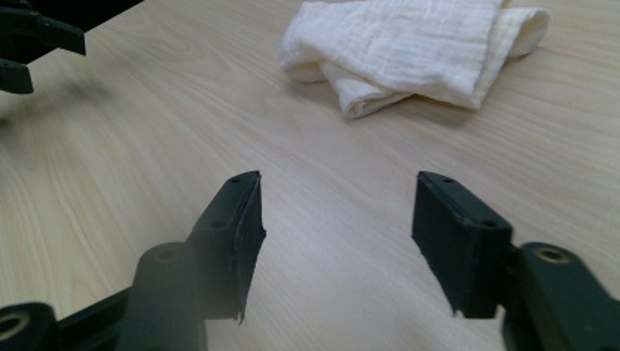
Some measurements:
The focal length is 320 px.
Estimate the camera's range to the point at (243, 122). Give it in centimeters. Roughly is fine.

25

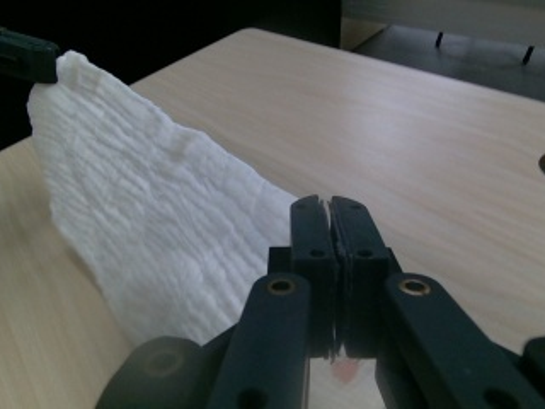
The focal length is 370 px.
Estimate the camera's range to the point at (453, 84). Give it in centimeters. Roughly is fine.

41

